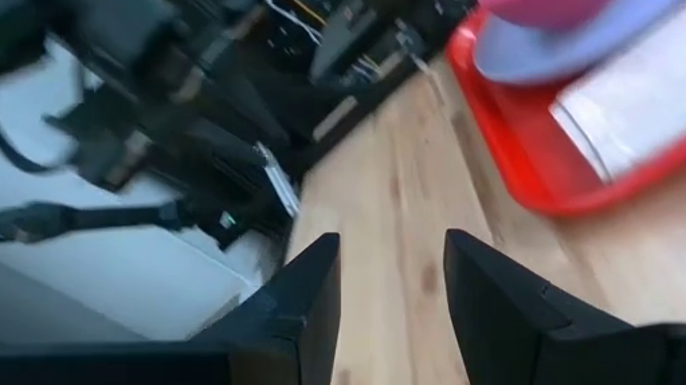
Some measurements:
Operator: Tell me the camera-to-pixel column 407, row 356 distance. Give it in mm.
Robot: 341mm
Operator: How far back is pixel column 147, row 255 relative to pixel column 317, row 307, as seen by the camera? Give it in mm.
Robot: 2956mm
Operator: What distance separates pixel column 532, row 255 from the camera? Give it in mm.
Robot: 303mm
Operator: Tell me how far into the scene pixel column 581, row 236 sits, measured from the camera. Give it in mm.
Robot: 280mm
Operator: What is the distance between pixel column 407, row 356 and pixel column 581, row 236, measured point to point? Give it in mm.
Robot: 156mm
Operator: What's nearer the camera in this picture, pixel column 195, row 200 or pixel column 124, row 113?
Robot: Pixel column 124, row 113
